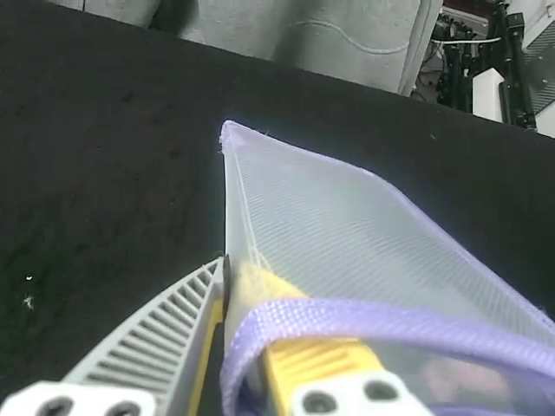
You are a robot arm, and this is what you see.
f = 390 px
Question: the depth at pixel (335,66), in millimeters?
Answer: 557 millimeters.

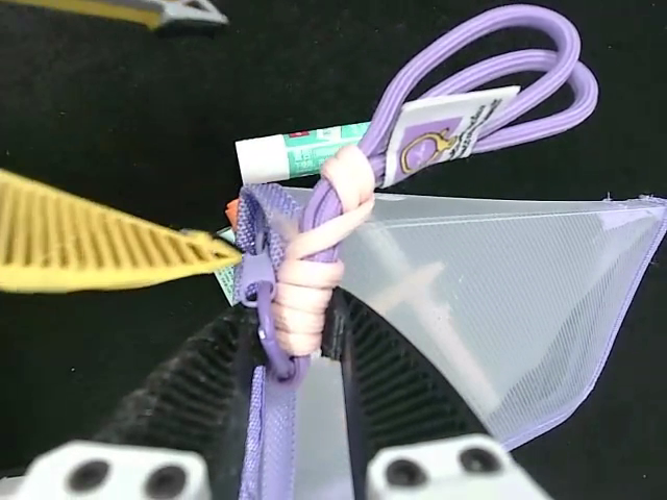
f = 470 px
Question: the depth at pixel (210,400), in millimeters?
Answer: 89 millimeters.

